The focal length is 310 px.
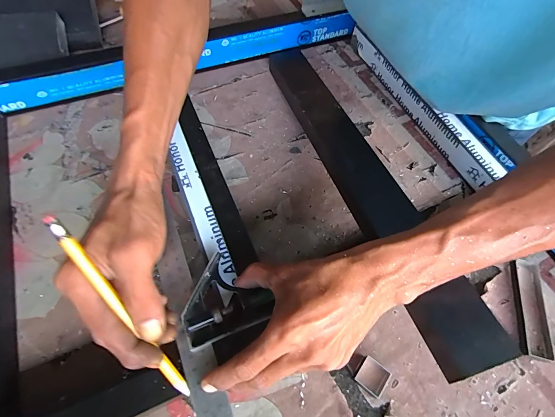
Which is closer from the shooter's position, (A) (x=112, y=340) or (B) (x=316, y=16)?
(A) (x=112, y=340)

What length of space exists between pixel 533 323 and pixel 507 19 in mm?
291

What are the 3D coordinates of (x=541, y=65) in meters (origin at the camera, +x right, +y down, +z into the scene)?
(0.162, -0.088, 0.191)

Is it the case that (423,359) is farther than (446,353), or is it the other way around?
(423,359)

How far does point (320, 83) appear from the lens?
0.42 meters

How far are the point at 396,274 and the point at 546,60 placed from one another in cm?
16.1

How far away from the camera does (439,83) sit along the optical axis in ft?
0.93

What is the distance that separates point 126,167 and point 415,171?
0.34 m

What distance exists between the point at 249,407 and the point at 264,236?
166 millimetres

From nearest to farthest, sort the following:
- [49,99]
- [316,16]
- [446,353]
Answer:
[446,353] < [49,99] < [316,16]

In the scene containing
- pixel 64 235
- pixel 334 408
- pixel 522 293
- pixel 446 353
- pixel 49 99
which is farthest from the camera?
pixel 49 99

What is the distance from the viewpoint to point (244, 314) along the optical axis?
0.26 metres

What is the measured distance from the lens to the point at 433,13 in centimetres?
21.6

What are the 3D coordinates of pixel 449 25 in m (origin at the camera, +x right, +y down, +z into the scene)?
(0.120, -0.128, 0.217)

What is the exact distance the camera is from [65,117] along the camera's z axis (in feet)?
1.38

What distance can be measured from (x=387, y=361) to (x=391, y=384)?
1.9cm

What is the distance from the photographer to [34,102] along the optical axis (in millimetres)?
411

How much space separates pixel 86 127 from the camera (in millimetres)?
416

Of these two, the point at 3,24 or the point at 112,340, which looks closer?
the point at 112,340

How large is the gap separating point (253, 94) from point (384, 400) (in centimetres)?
40.8

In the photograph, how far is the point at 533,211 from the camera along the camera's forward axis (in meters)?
0.21

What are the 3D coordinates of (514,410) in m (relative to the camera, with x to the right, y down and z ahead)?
(0.216, 0.184, 0.282)

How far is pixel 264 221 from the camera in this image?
1.190ft
